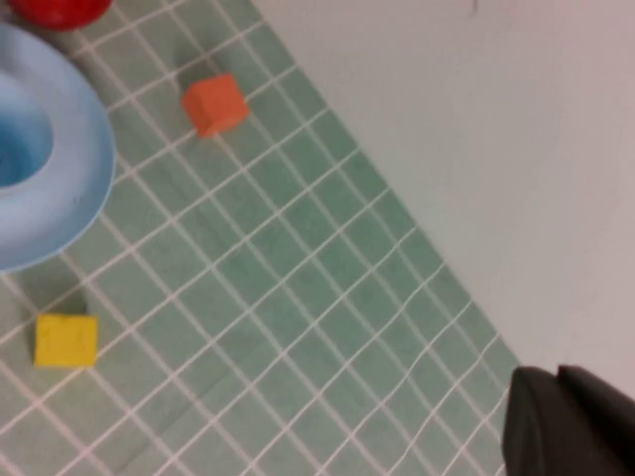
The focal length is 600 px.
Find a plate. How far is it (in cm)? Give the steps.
Location: (69, 189)
Opposite edges: (57, 53), (57, 253)
Span in the image = 253 - 53 = 200 px
True span ~ 15.0 cm
Depth = focal length * true span / span in the image = 600 * 15.0 / 200 = 45.0 cm
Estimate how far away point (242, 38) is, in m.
0.556
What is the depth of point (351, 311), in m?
0.565
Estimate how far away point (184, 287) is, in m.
0.489
